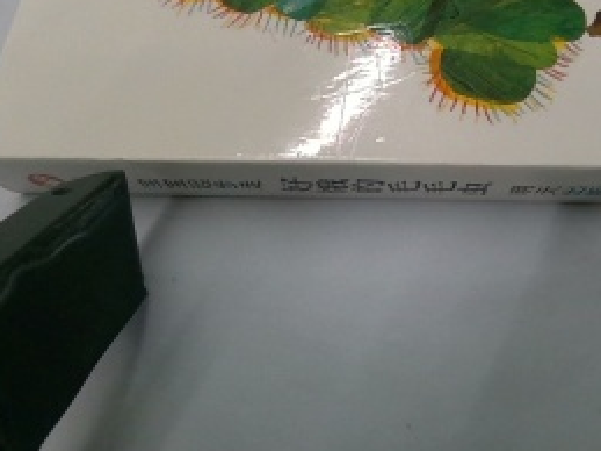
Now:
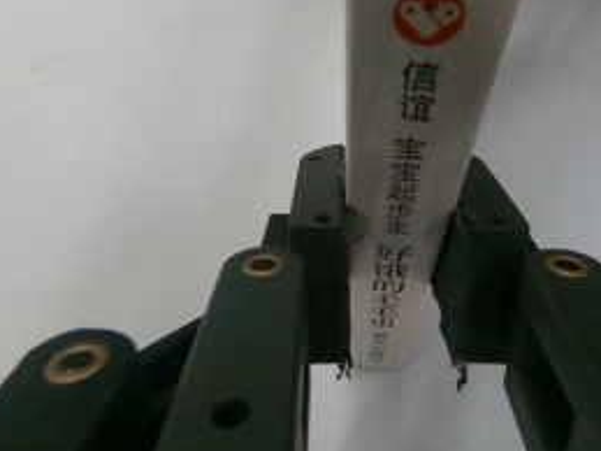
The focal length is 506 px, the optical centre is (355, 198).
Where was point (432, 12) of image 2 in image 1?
moved
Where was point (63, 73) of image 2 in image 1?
out of view
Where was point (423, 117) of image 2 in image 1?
moved
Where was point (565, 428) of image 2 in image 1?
on the gripper
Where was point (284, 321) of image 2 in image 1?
on the gripper
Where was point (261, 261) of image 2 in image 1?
on the gripper
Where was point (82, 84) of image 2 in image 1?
out of view
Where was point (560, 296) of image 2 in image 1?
on the gripper
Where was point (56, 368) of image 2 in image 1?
on the gripper
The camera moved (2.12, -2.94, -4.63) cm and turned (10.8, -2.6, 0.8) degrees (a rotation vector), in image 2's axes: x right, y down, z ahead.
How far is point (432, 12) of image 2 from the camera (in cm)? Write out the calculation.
Same point in image 1: it moved, so can't triangulate
Estimated depth ≈ 6.0 cm
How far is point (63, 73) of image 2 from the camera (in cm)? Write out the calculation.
Same point in image 1: out of view, so can't triangulate
Estimated depth ≈ 22.0 cm
